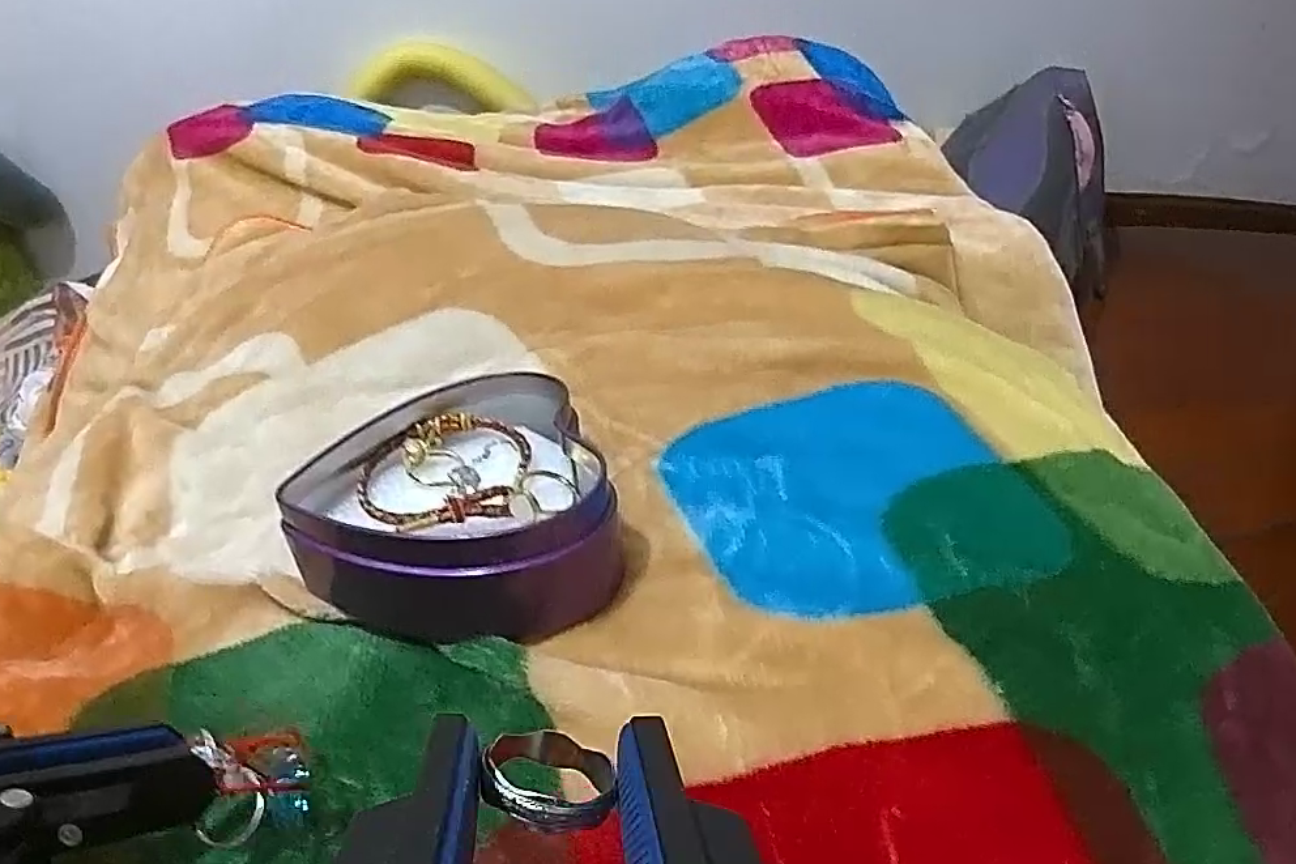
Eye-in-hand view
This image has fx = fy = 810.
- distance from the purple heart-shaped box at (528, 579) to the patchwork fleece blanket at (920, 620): 0.101 metres
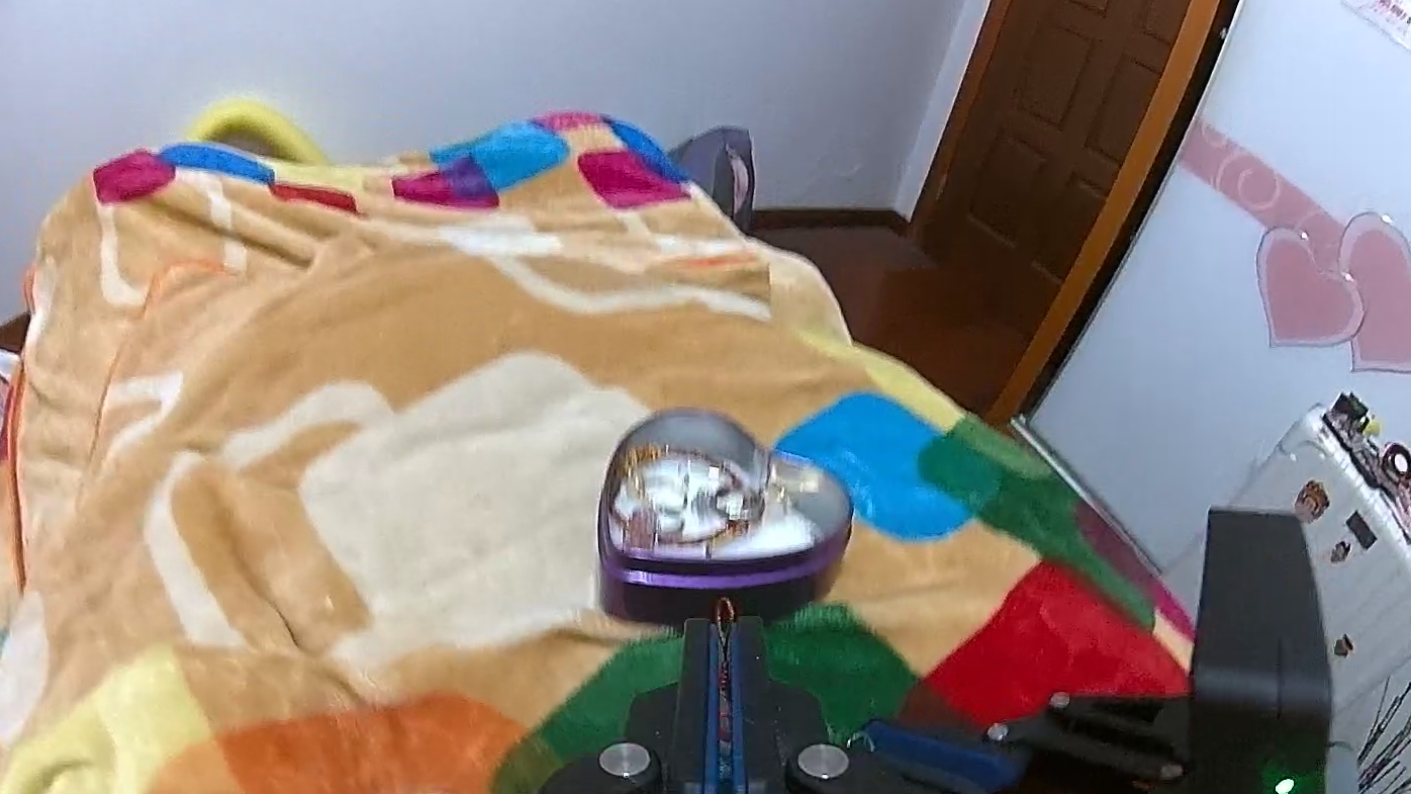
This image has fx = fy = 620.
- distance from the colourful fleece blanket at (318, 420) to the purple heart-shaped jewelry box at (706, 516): 0.194 metres
